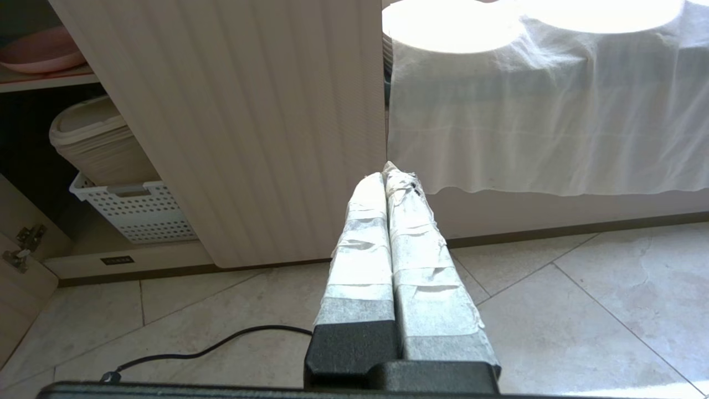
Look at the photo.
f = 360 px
Query: Tell me the distance from the viewpoint to point [226, 146]. Use inches. Round it.
Result: roughly 23 in
Query: What distance separates point [424, 152] from the camera (inches)? Round it.
Result: roughly 24 in
Query: Find the depth of point [297, 98]. Use inches. Round it.
Result: roughly 21 in
Query: Give me the range from the camera to point [349, 178]. Use inches. Round it.
Result: roughly 26 in
